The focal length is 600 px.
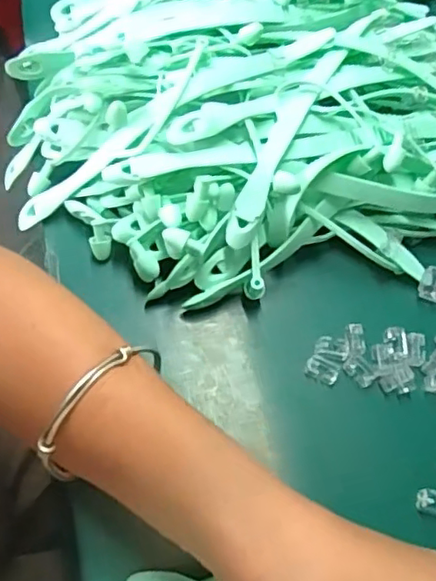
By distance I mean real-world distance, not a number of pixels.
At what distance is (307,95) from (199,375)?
165mm

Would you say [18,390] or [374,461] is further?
[374,461]

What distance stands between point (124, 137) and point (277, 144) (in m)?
0.08

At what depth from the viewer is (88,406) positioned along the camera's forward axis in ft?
0.78

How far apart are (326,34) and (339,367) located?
19.6cm

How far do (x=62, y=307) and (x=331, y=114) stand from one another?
18.4 centimetres

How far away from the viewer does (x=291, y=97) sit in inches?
13.00

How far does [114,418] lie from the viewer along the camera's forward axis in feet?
0.77

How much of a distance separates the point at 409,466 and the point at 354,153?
0.545ft

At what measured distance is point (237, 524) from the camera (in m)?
0.21

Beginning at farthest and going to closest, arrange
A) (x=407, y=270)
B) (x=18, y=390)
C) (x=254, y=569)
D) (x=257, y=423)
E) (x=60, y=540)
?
(x=60, y=540), (x=407, y=270), (x=257, y=423), (x=18, y=390), (x=254, y=569)

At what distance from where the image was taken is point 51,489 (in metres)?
0.45

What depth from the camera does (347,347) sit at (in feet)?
1.08

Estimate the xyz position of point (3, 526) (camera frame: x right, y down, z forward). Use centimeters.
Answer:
(-14.9, 16.4, 43.3)

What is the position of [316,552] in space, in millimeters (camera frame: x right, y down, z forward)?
(33, 87, 207)

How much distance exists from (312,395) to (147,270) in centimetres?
11.1

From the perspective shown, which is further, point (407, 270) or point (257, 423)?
point (407, 270)

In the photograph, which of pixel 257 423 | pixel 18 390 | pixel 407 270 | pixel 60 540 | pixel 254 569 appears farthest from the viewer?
pixel 60 540

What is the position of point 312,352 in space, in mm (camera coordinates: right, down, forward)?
(51, 33, 330)

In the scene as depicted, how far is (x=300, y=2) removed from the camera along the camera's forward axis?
0.38 m

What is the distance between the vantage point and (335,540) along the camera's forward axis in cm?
21.1

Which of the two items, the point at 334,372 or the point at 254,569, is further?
the point at 334,372

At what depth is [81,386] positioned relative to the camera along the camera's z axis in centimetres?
24.1
